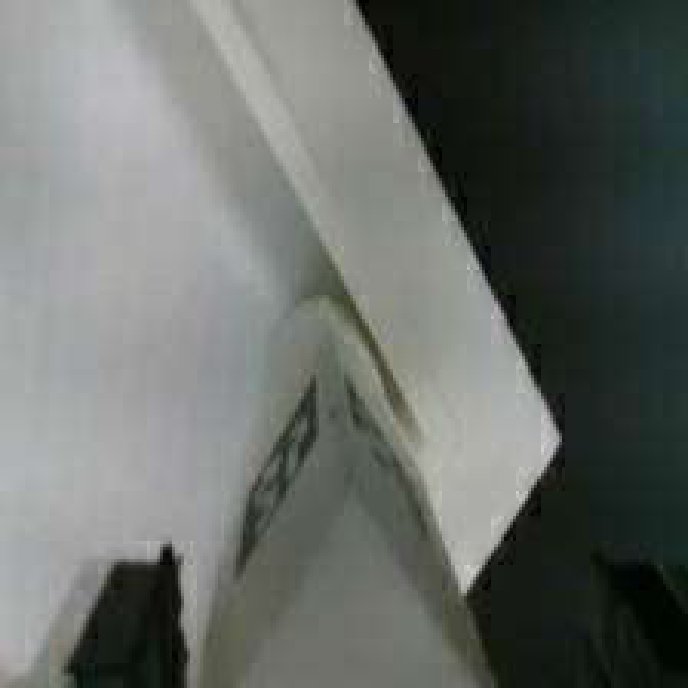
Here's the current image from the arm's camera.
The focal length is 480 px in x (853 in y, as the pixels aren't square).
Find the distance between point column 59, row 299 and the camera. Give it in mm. 140 mm
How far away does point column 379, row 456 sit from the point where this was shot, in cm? 8.4 cm
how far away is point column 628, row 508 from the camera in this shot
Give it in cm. 17.3 cm
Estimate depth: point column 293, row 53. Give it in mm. 115 mm
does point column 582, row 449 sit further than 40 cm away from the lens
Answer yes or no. No
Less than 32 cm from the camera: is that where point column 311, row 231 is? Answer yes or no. Yes
